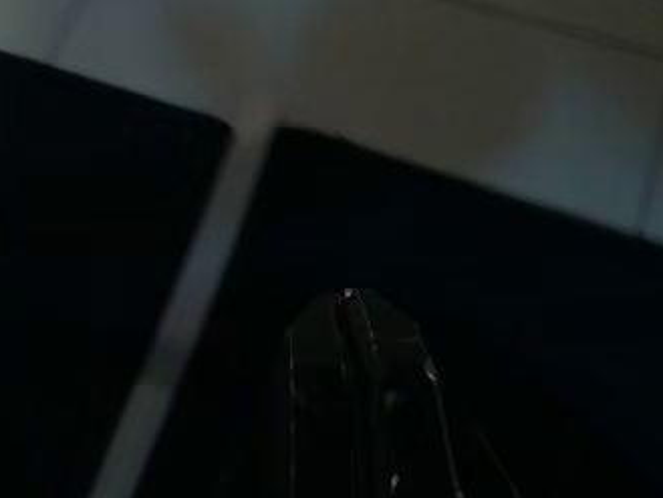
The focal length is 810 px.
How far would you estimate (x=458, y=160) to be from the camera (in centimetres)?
75.5

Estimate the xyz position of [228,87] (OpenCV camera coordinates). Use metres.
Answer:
(-0.099, -0.157, 0.776)

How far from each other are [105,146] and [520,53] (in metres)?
0.41

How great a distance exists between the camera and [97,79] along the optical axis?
77.8cm

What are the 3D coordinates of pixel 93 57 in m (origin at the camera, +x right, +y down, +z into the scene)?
(-0.235, -0.191, 0.787)

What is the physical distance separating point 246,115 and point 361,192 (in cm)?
13.4

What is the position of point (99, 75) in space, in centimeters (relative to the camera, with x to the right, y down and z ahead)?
(-22.7, -17.1, 78.1)

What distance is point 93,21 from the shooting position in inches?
31.41

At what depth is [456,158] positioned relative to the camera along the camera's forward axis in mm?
756

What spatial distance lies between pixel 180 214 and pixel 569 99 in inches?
15.07

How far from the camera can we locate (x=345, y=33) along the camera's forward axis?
0.79 m

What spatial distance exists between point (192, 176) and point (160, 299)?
120mm

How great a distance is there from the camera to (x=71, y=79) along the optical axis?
77.9cm

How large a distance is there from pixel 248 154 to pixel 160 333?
0.18 meters

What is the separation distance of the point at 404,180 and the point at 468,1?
0.21 m

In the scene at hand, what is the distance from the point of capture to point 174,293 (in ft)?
2.34

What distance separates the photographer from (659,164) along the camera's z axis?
30.00 inches

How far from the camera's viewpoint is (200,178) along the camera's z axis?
2.445ft
